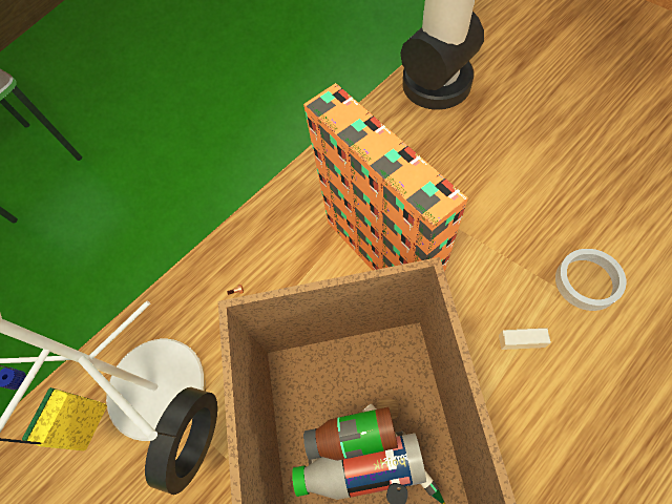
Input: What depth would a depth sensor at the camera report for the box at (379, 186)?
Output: It's about 52.5 centimeters away.
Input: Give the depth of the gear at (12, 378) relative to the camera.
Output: Close to 56.7 centimeters.
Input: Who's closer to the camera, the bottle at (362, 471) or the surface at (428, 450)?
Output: The bottle at (362, 471), I think.
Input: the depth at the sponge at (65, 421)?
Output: About 52.9 centimeters.
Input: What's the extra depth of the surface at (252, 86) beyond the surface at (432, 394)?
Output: Estimated 154.6 centimeters.
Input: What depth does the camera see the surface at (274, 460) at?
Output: 62.5 centimeters, roughly.
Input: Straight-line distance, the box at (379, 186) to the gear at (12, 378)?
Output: Straight line: 49.8 centimeters.
